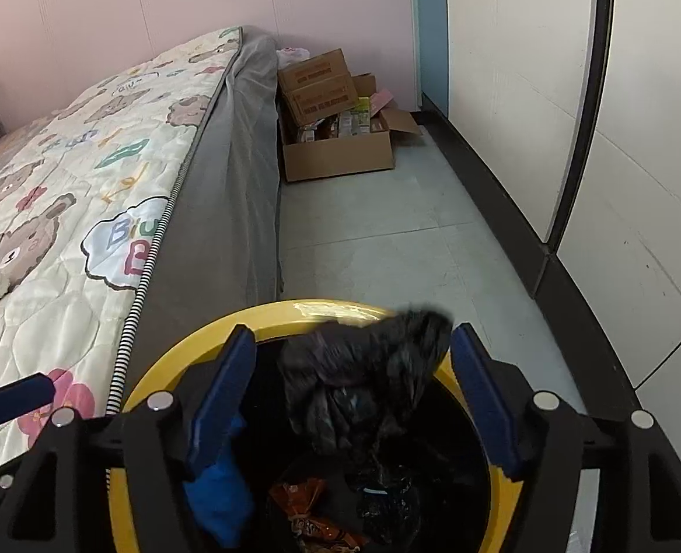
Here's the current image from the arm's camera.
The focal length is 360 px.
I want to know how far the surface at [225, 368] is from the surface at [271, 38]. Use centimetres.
149.1 cm

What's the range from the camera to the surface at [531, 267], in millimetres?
838 mm

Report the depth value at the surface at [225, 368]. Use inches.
3.8 in

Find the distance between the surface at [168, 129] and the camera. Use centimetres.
51.3 cm

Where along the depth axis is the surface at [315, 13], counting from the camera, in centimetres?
121.9 cm

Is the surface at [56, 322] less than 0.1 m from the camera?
No

